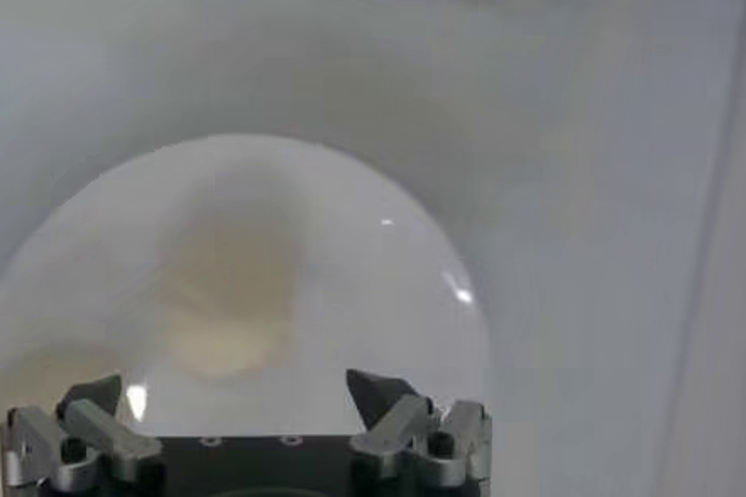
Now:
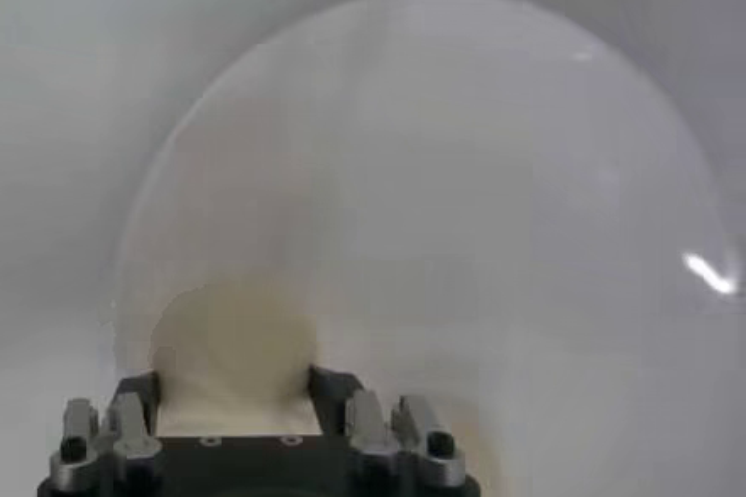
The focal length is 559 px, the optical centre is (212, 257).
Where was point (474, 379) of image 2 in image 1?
hidden
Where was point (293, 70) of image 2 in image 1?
[156, 184]
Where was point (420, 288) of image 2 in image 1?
[245, 379]
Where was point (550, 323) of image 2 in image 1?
[350, 418]
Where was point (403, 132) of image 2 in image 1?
[246, 246]
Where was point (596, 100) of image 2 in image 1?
[403, 241]
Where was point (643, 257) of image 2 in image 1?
[427, 371]
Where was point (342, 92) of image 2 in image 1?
[197, 206]
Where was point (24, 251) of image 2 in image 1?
out of view
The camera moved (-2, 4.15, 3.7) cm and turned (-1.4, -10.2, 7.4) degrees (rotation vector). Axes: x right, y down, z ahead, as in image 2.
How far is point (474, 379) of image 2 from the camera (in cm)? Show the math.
Match in image 1: hidden, so can't triangulate
Depth by eye ≈ 29.0 cm
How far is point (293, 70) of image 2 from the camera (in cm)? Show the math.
Match in image 1: (156, 184)
Lens distortion: small
With the camera's turn undone = (156, 184) rotated by (1.4, 10.2, -7.4) degrees = (246, 172)
Parallax in y = 172 − 70 = 102 px
Pixels from centre = 172 − 257 = -85 px
Depth = (focal length × move down − pixels from centre × move ahead) / parallax = (559 × 4.15 − (-85) × 3.7) / 102 = (2319.85 − (-314.5)) / 102 = 2634.35 / 102 = 25.8 cm
